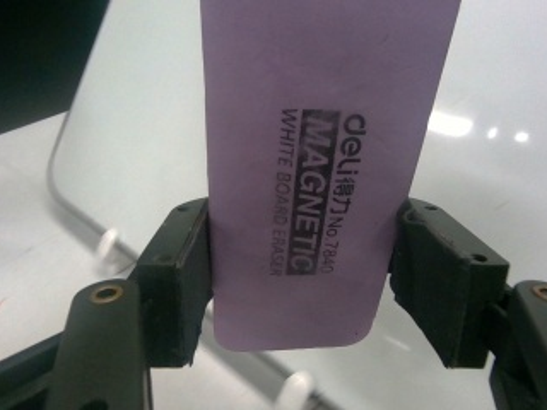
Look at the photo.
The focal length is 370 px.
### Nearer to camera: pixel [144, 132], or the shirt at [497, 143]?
Not in this picture.

